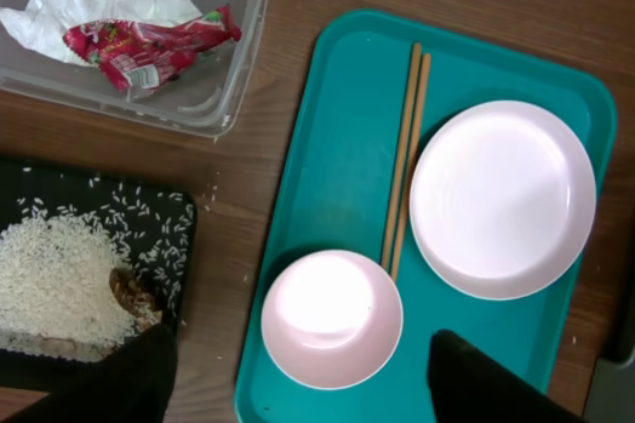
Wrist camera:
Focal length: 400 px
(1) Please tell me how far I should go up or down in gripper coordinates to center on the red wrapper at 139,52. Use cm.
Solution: 4.6 centimetres up
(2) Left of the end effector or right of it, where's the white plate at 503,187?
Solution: Right
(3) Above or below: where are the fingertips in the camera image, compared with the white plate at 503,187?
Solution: Below
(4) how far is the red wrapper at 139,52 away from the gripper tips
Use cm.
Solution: ~27.7 centimetres
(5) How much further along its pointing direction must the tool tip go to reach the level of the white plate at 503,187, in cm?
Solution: ~28.1 centimetres
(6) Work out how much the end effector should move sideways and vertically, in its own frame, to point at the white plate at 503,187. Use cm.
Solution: 19.4 centimetres to the right; 7.9 centimetres down
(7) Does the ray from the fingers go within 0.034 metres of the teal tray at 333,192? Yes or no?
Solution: No
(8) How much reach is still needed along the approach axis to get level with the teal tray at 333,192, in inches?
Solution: ~10.5 inches
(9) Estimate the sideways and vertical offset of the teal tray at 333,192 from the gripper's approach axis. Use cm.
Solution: 2.7 centimetres to the right; 7.8 centimetres down
